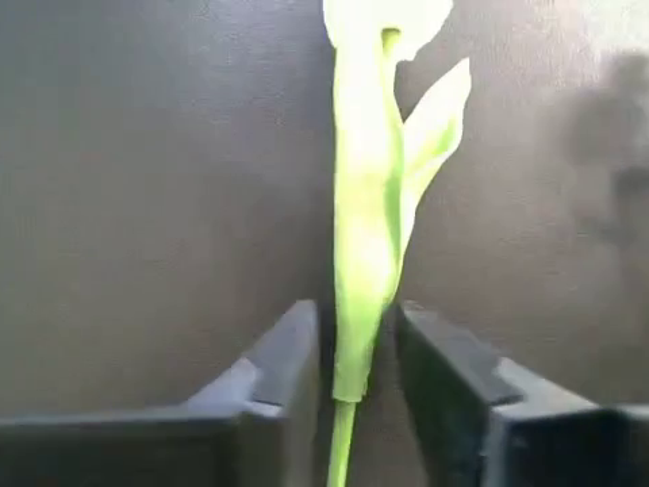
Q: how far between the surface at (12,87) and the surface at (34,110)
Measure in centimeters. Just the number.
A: 0.9
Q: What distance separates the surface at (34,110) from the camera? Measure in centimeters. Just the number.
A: 11.7
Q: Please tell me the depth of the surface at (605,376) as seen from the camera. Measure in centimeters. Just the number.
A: 11.1
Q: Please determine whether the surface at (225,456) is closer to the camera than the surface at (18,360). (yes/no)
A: yes
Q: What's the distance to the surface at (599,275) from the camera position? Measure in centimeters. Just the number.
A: 11.6
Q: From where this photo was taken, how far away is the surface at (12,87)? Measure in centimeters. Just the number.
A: 11.8
